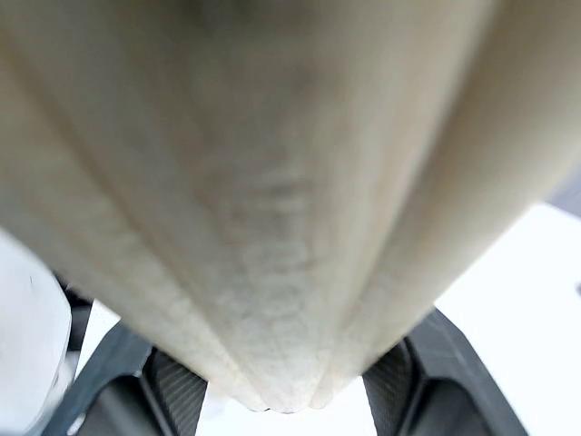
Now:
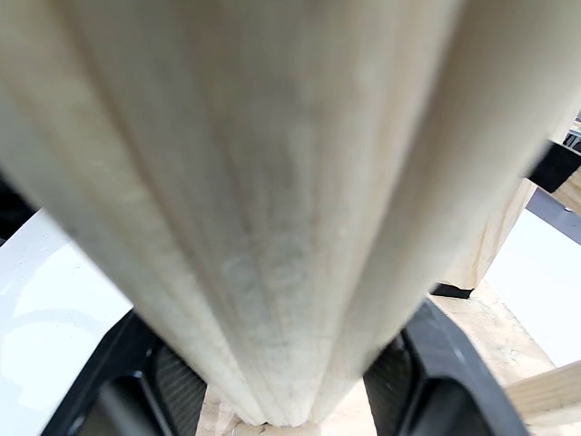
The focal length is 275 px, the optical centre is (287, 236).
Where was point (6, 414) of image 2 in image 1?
hidden
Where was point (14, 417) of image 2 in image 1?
hidden
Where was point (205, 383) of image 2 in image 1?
on the gripper
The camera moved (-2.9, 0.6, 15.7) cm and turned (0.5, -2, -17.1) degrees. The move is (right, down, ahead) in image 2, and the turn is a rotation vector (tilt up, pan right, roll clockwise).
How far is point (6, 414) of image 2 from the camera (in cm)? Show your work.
In image 1: hidden, so can't triangulate
Depth by eye ≈ 12.4 cm
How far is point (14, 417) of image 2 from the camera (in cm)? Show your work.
In image 1: hidden, so can't triangulate
Depth by eye ≈ 12.4 cm
